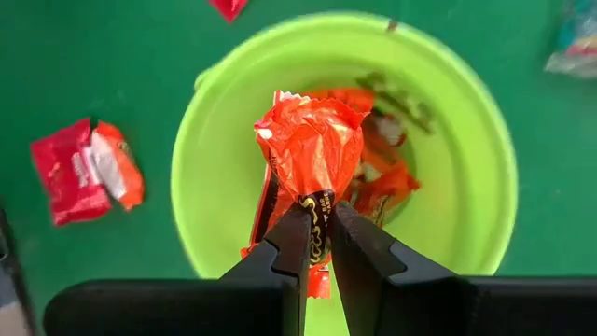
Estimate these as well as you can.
> To look directly at the red packet at (61,152), should a person sharing the camera's viewpoint turn right or left?
Left.
> On which side of the red packet at (61,152), right or left as the camera sees it, should a brace go so it doesn't tip when the gripper pulls it sideways?
Right.
